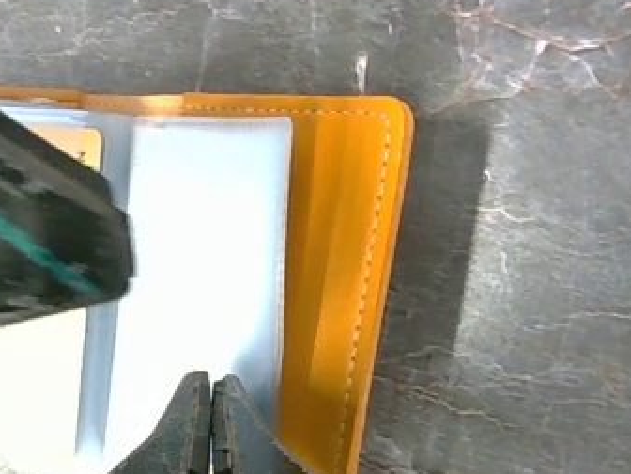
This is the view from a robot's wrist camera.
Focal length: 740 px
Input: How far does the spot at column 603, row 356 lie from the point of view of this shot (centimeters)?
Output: 14 cm
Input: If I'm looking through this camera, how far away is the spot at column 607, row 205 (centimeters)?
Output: 14 cm
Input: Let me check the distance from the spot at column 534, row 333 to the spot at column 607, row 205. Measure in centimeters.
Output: 3 cm
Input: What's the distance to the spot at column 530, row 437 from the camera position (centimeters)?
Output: 14 cm
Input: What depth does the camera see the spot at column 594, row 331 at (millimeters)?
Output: 138 mm
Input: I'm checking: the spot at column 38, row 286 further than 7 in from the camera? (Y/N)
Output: N
